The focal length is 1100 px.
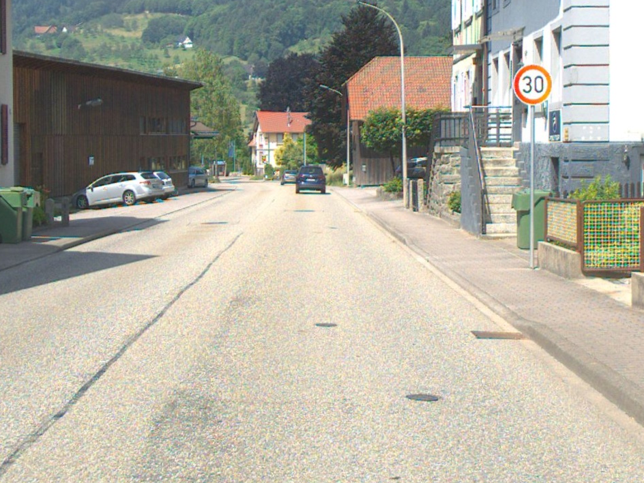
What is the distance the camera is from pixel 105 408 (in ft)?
23.0

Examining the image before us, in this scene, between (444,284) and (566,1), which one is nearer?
(444,284)

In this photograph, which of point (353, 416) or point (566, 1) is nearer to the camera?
point (353, 416)

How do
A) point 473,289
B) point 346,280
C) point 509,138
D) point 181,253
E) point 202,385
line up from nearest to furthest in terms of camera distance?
point 202,385 → point 473,289 → point 346,280 → point 181,253 → point 509,138

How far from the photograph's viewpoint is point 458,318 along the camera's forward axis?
11640mm

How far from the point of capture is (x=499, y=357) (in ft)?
31.1

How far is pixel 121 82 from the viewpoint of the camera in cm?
6326

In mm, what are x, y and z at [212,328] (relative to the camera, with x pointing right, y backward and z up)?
(-1055, -10636, -790)

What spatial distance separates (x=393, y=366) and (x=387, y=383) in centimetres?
66

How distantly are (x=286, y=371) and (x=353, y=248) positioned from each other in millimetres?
13065

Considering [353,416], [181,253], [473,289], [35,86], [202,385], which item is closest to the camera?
[353,416]

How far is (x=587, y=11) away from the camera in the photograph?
2021 centimetres

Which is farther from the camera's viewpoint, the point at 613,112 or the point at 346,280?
the point at 613,112

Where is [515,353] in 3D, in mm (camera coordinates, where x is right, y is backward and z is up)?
(1673, -9630, -918)

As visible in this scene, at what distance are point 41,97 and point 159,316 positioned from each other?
4380 centimetres

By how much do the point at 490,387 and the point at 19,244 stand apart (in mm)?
16014

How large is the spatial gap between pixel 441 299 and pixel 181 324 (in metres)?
3.79

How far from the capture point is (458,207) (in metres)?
30.1

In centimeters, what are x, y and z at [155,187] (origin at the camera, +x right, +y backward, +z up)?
(-782, -5172, 241)

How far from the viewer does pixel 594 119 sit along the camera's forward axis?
66.7 feet

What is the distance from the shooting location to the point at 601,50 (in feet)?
66.5

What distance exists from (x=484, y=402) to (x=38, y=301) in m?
7.21

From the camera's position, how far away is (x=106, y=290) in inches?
550
